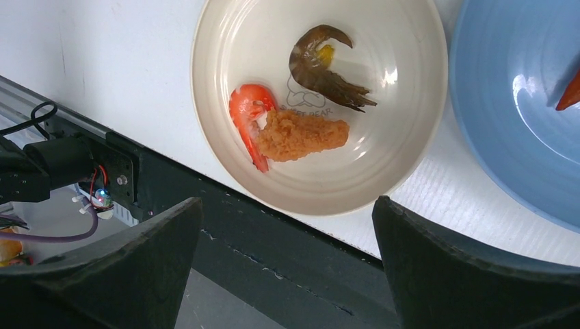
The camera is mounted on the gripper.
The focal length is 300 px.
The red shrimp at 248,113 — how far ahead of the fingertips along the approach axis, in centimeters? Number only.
11.7
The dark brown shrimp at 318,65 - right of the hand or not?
yes
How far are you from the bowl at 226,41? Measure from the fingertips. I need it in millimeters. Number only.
167
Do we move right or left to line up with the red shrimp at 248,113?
left
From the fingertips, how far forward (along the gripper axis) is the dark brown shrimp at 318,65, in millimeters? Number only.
115
